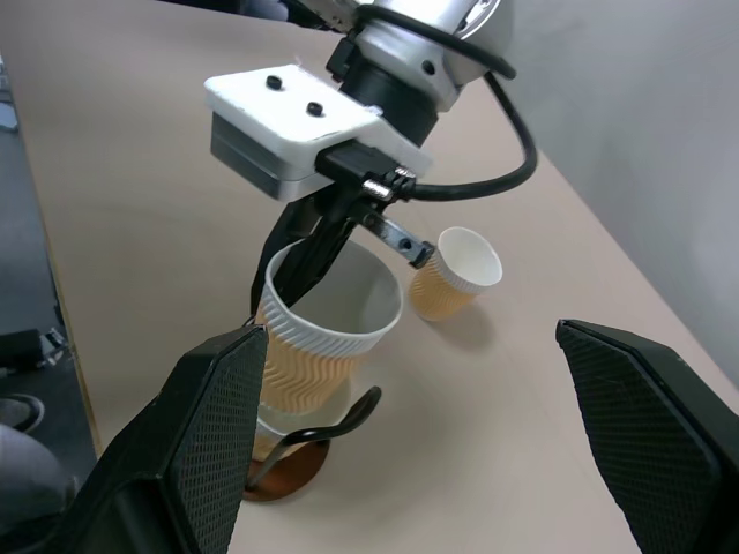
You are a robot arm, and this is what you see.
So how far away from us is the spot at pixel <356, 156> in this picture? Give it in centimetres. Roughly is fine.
16 cm.
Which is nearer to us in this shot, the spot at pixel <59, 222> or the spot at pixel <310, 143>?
The spot at pixel <310, 143>, by the look of it.
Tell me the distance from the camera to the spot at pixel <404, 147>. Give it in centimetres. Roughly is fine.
Estimated at 20 cm.
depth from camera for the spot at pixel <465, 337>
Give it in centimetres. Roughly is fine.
The spot at pixel <465, 337> sits about 48 cm away.
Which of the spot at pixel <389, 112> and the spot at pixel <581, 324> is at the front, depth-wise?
The spot at pixel <581, 324> is the nearer one.
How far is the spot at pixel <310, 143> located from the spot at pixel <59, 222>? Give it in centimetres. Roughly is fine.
That's roughly 33 cm.
